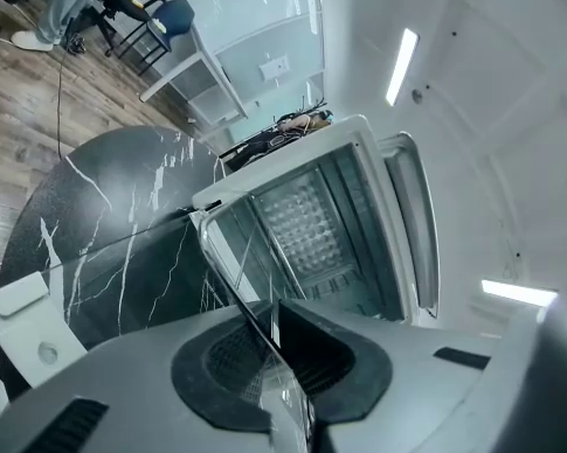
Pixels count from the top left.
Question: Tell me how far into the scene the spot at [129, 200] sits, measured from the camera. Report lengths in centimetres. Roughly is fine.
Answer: 14 centimetres

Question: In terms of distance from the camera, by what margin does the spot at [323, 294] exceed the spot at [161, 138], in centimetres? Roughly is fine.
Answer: 21 centimetres

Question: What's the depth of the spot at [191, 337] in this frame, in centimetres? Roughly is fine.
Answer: 6 centimetres

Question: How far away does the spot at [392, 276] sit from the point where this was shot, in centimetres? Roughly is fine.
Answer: 26 centimetres

